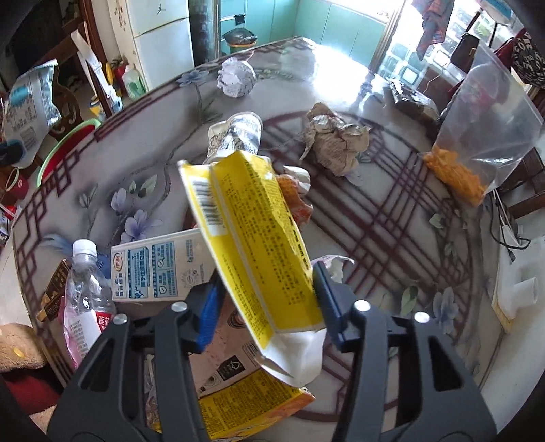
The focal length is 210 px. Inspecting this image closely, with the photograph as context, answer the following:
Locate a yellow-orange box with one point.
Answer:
(245, 410)

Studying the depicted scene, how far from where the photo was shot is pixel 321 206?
23.0cm

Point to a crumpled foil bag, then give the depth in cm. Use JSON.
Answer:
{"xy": [336, 139], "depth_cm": 21.4}

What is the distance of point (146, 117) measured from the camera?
0.269m

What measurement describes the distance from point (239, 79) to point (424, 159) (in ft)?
1.087

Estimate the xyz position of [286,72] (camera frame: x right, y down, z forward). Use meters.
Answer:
(0.031, -0.279, 0.349)

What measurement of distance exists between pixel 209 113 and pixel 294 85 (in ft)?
0.540

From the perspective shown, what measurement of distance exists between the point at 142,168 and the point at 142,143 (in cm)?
4.9

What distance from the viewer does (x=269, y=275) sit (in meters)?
0.106

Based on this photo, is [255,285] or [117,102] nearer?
[255,285]

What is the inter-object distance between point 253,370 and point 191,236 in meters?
0.113

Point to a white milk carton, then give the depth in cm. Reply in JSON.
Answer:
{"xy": [159, 268], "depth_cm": 13.8}

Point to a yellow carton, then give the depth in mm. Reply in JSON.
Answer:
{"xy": [253, 245], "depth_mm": 109}

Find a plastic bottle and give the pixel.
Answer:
(86, 288)

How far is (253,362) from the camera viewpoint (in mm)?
130

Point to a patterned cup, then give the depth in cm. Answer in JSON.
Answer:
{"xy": [236, 135], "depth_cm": 20.2}

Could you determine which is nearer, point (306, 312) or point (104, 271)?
point (306, 312)

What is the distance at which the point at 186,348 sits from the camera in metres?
0.062

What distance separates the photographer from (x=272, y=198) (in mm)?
113

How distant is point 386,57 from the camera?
2.191ft

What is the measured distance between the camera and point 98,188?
0.212 metres

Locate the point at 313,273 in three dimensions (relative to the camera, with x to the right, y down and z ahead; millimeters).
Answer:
(22, 32, 106)

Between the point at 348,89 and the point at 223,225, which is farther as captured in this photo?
the point at 348,89
